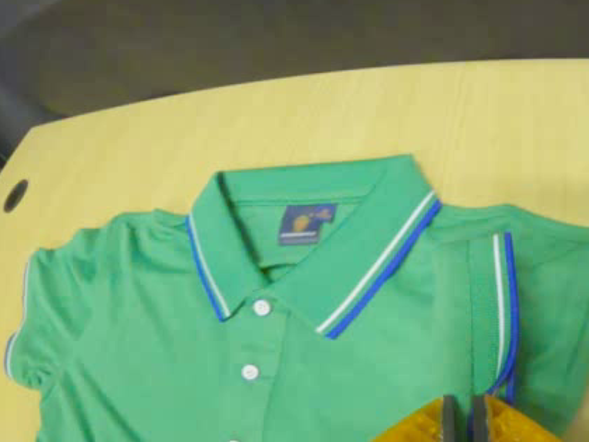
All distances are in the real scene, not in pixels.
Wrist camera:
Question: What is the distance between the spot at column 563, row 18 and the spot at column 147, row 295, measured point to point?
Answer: 34.9 cm

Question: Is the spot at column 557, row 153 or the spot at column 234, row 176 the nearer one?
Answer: the spot at column 557, row 153

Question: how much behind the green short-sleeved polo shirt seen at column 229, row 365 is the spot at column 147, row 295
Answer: 5.0 cm

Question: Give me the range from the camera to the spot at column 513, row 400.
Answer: 16.6 cm

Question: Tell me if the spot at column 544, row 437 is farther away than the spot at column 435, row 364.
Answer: no

